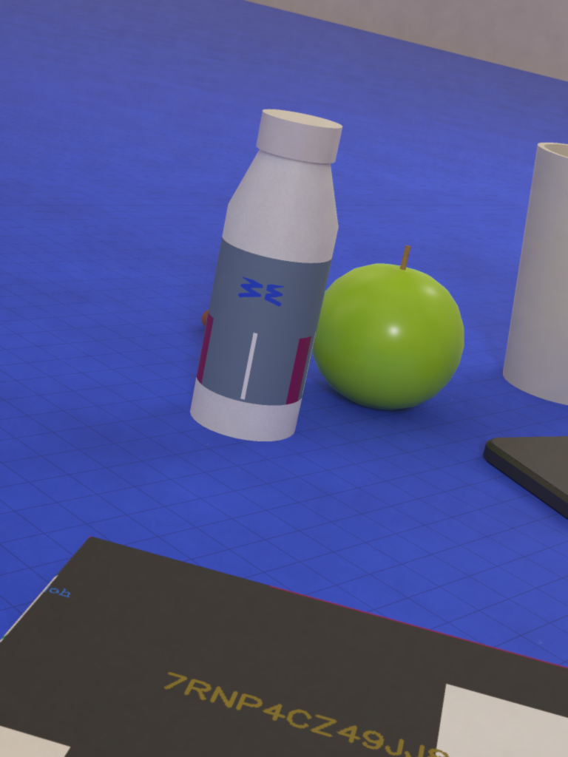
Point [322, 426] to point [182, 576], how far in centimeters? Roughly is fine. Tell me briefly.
About 21 centimetres.
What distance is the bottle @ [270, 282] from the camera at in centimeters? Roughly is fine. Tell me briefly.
Roughly 46 centimetres.
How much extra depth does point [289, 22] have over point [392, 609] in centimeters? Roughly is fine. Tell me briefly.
by 294 centimetres
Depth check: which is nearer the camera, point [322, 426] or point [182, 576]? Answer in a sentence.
Point [182, 576] is closest.
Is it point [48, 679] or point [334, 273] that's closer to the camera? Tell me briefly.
Point [48, 679], I think.
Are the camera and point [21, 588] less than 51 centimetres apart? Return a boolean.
true
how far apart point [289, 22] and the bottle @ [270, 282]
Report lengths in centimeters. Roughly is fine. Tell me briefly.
Estimated: 299 centimetres.
